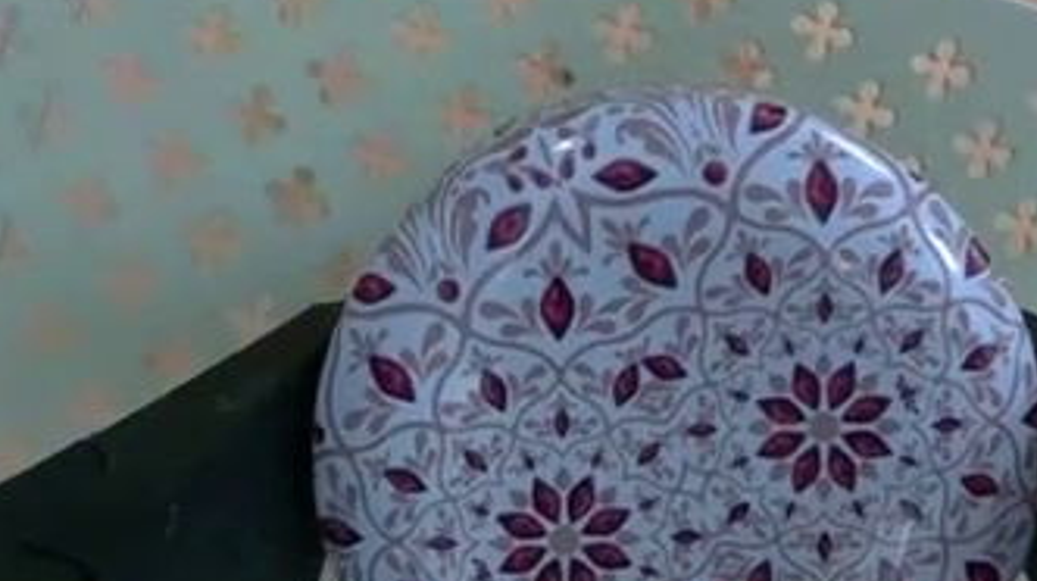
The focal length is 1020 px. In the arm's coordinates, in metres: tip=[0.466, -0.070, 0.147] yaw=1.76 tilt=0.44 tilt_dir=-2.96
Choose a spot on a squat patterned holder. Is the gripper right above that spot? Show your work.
Squat patterned holder: pixel (682, 420)
Where the gripper would land: (684, 356)
Error right in the image ≈ -0.003 m
Error up in the image ≈ -0.003 m
Image right, in the arm's axes = (cos(yaw), sin(yaw)) = (cos(1.76), sin(1.76)) = (-0.188, 0.982)
Image up, in the arm's axes = (-sin(yaw), cos(yaw)) = (-0.982, -0.188)
Move = error right × image right + error up × image up = -0.003 × (-0.188, 0.982) + (-0.003) × (-0.982, -0.188) = (0.004, -0.002) m
Target = tip + move = (0.466, -0.070) + (0.004, -0.002) = (0.470, -0.072) m
Distance to move = √(0.004² + (-0.002)²) = 0.004 m
Lined up (within 0.02 m)? 0.004 < 0.02, so yes
